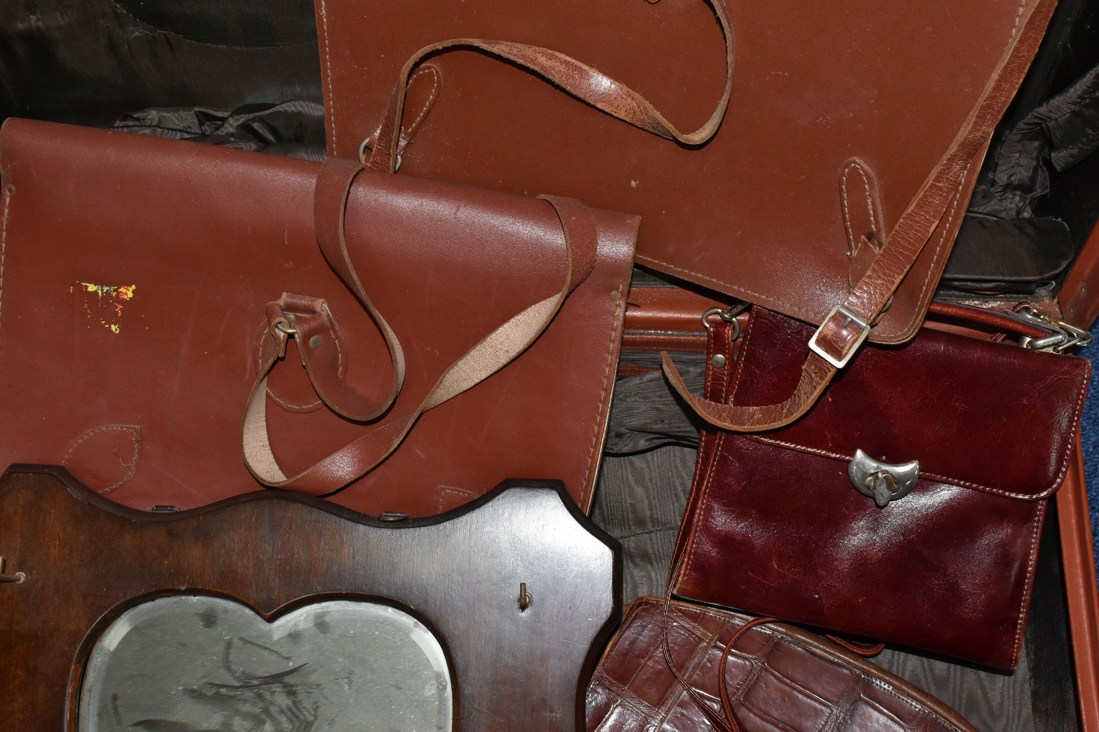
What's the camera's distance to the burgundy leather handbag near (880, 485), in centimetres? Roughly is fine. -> The burgundy leather handbag near (880, 485) is at a depth of 62 cm.
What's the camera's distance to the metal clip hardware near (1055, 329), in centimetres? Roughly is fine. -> The metal clip hardware near (1055, 329) is at a depth of 63 cm.
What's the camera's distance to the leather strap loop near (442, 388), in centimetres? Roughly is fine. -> The leather strap loop near (442, 388) is at a depth of 59 cm.
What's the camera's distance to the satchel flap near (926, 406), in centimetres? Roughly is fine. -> The satchel flap near (926, 406) is at a depth of 62 cm.
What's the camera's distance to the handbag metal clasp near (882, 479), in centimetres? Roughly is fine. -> The handbag metal clasp near (882, 479) is at a depth of 62 cm.
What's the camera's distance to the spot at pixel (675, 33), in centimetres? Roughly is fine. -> The spot at pixel (675, 33) is at a depth of 58 cm.
